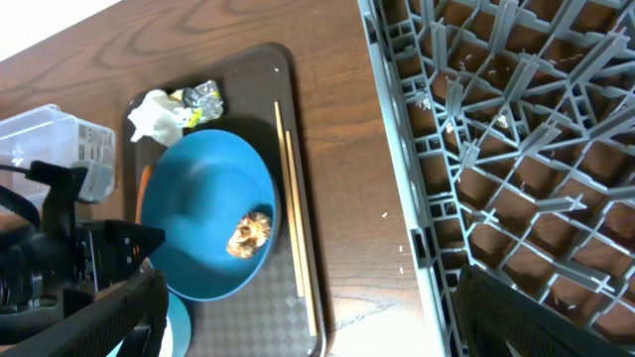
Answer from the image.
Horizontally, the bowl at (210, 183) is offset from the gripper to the left.
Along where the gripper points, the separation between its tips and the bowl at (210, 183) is thirty-two centimetres.
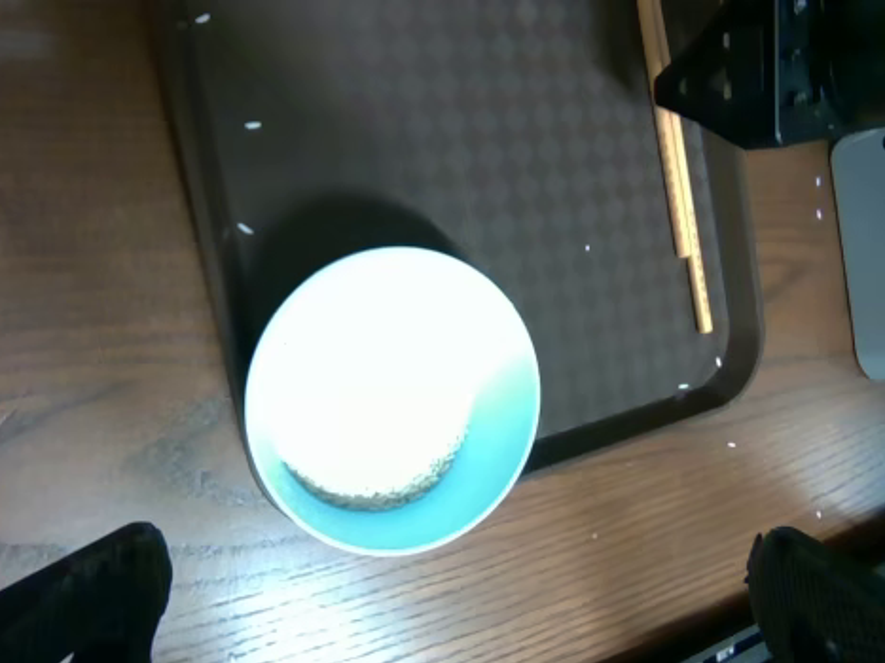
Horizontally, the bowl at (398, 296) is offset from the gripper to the left.
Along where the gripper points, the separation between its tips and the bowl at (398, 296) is seventeen centimetres.
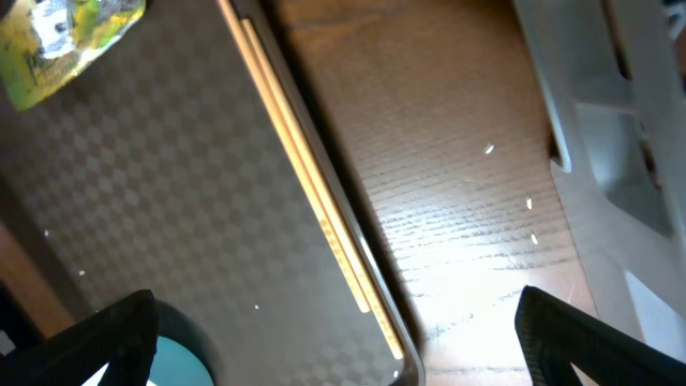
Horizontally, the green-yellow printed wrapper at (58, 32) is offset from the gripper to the left.
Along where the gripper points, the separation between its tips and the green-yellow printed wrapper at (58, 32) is eighteen centimetres.
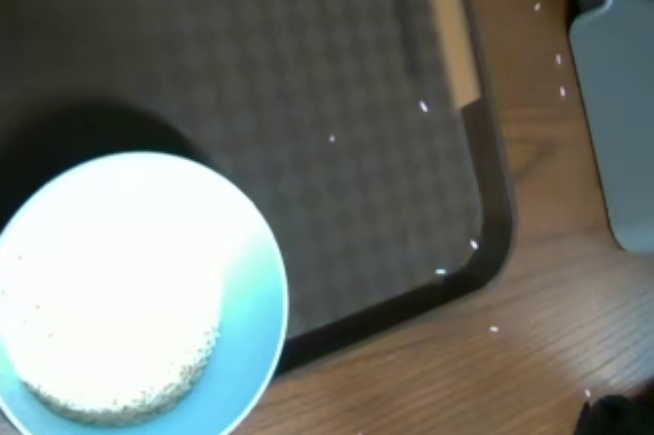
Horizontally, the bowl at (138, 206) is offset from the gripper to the left.
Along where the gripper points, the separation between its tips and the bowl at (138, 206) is seventeen centimetres.
